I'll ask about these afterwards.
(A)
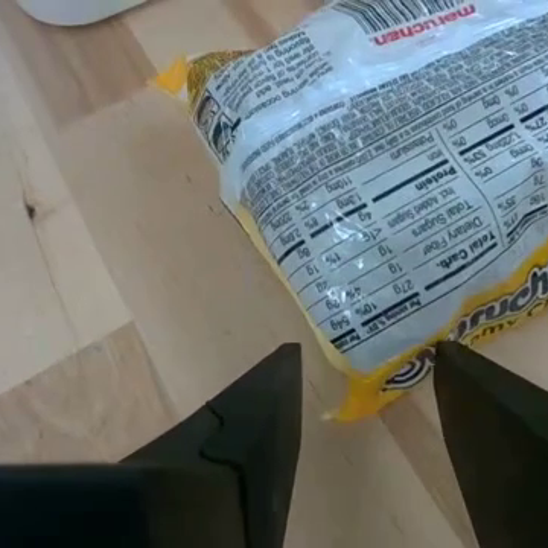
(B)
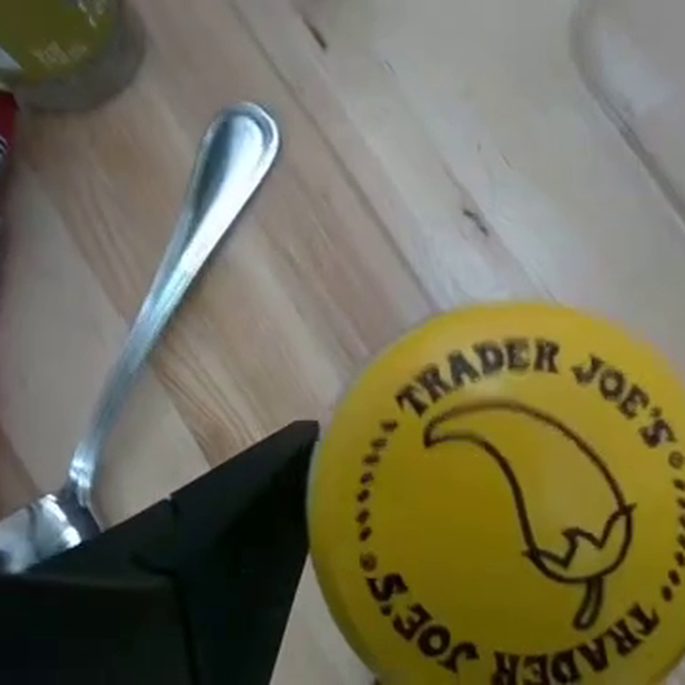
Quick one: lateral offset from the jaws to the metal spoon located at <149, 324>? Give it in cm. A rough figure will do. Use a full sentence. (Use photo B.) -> The off-center distance of the metal spoon located at <149, 324> from the gripper centerline is 9 cm to the left.
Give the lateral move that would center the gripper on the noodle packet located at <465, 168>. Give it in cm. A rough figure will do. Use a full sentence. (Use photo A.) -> The left/right displacement of the noodle packet located at <465, 168> relative to the tool tip is 2 cm to the right.
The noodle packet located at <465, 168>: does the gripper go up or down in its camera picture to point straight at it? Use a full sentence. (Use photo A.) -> In the camera picture, the vertical way to aim at the noodle packet located at <465, 168> is up.
